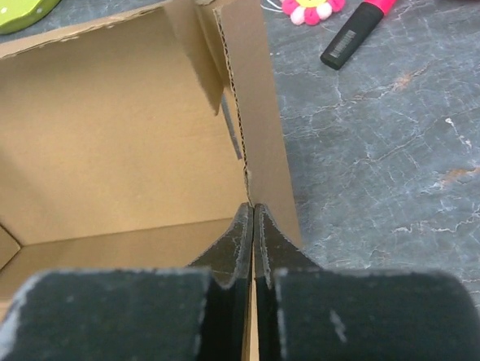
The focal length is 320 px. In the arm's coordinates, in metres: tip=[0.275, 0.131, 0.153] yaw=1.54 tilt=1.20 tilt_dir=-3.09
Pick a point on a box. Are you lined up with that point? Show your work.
Box: pixel (125, 173)
Where the gripper would land if lowered vertically: (287, 239)
Error right in the image ≈ -0.125 m
Error up in the image ≈ 0.050 m
Image right, in the arm's axes = (cos(yaw), sin(yaw)) = (cos(1.54), sin(1.54)) = (0.031, 1.000)
Image up, in the arm's axes = (-sin(yaw), cos(yaw)) = (-1.000, 0.031)
Move = error right * image right + error up * image up = -0.125 * (0.031, 1.000) + 0.050 * (-1.000, 0.031) = (-0.054, -0.123) m
Goal = tip + move = (0.275, 0.131) + (-0.054, -0.123) = (0.221, 0.008) m
Distance to move = sqrt((-0.054)^2 + (-0.123)^2) = 0.134 m
Lined up (within 0.02 m)? 0.134 >= 0.02, so no
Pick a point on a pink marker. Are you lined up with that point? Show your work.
Pink marker: pixel (380, 0)
Where the gripper would land if lowered vertically: (287, 239)
Error right in the image ≈ 0.102 m
Error up in the image ≈ 0.227 m
Image right, in the arm's axes = (cos(yaw), sin(yaw)) = (cos(1.54), sin(1.54)) = (0.031, 1.000)
Image up, in the arm's axes = (-sin(yaw), cos(yaw)) = (-1.000, 0.031)
Move = error right * image right + error up * image up = 0.102 * (0.031, 1.000) + 0.227 * (-1.000, 0.031) = (-0.224, 0.109) m
Goal = tip + move = (0.275, 0.131) + (-0.224, 0.109) = (0.051, 0.240) m
Distance to move = sqrt((-0.224)^2 + 0.109^2) = 0.249 m
Lined up (within 0.02 m)? 0.249 >= 0.02, so no
